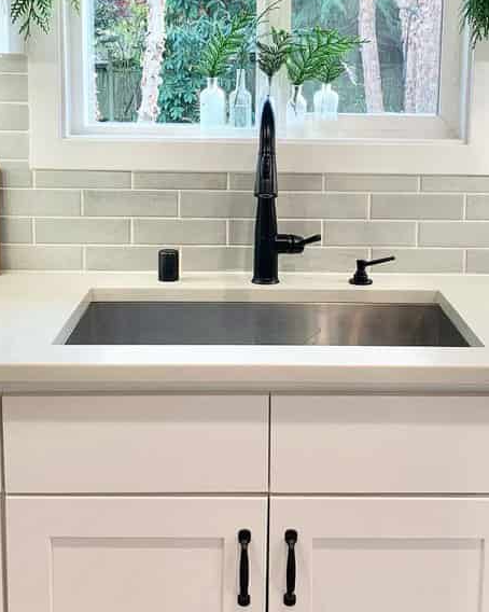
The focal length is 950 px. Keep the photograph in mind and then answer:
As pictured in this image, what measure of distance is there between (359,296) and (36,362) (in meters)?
0.79

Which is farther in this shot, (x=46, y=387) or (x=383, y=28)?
(x=383, y=28)

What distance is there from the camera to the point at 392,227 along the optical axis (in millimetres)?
2129

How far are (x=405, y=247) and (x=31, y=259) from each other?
0.84 m

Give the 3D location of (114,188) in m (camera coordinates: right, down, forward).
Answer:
(-0.29, -0.26, 2.11)

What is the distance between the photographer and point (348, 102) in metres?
2.16

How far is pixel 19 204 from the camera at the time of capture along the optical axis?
212 centimetres

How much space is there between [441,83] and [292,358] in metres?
0.92

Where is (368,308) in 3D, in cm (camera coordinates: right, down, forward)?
(27, 0, 205)

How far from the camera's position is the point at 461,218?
2119mm

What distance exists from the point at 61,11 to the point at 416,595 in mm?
1374

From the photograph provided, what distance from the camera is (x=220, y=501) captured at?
1594 millimetres

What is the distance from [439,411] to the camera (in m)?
1.56

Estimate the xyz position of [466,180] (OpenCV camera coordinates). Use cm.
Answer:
(50, -28, 210)

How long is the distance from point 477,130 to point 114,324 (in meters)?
0.90

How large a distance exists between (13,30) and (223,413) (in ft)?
3.00

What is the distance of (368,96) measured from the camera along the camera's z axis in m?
2.15

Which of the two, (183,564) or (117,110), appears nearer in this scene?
(183,564)

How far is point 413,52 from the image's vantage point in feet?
6.98

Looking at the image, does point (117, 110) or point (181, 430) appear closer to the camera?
point (181, 430)

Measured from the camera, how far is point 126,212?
2124 millimetres
